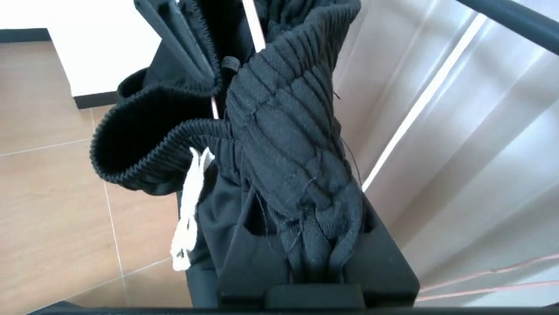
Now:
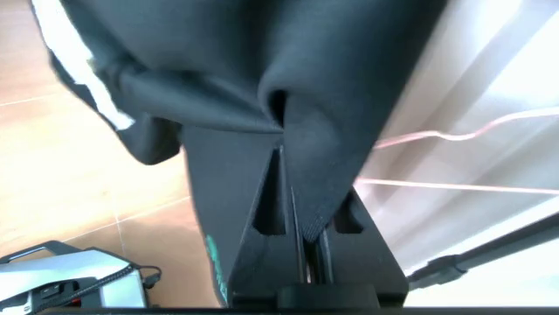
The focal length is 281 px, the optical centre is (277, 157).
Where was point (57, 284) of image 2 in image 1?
out of view
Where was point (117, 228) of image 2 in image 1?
[122, 283]
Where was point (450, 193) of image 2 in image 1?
[456, 251]
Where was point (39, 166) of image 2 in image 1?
[44, 218]
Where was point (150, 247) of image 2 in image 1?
[156, 302]
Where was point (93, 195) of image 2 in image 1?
[97, 248]
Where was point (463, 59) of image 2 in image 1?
[462, 136]
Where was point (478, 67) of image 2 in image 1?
[476, 145]
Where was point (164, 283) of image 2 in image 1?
out of view
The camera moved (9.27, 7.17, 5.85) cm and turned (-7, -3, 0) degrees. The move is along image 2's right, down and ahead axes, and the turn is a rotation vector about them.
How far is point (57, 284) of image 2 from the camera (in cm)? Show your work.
In image 1: out of view, so can't triangulate
Depth by eye ≈ 84.4 cm
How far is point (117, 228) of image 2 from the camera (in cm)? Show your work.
In image 1: (122, 283)
Lens distortion: small
Without the rotation = (122, 283) rotated by (7, 3, 0) degrees = (147, 241)
Disparity in x = 147 - 117 = 30 px
Pixels from centre = 147 - 277 = -130 px
Depth = (focal length × move right - pixels from centre × move ahead) / disparity = (281 × 9.27 - (-130) × 5.85) / 30 = (2604.87 - (-760.5)) / 30 = 3365.37 / 30 = 112.2 cm
